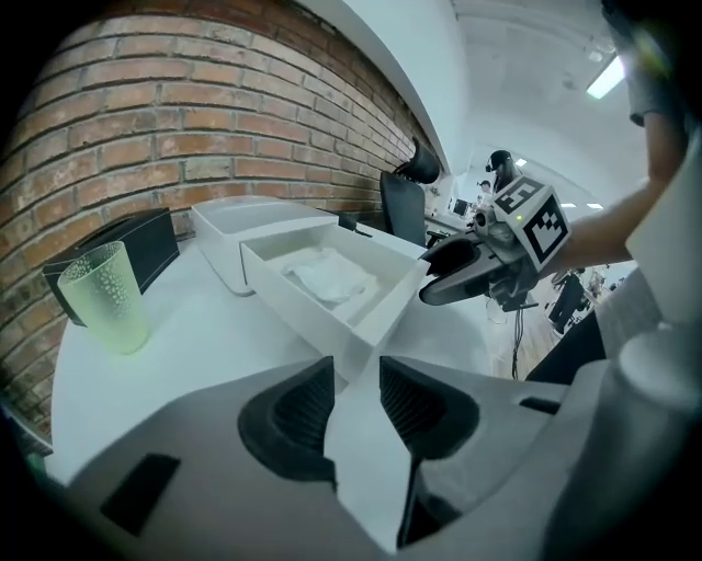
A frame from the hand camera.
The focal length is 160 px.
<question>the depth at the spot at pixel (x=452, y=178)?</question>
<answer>approximately 2139 millimeters</answer>
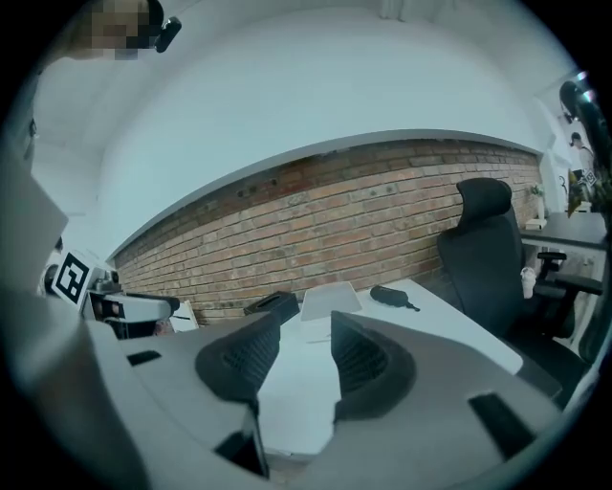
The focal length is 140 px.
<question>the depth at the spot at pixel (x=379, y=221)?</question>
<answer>approximately 627 millimeters</answer>
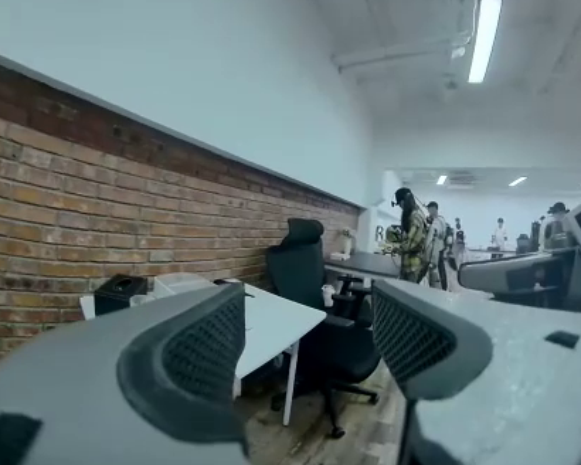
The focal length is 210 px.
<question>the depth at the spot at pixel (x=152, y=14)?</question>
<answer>approximately 446 millimeters</answer>
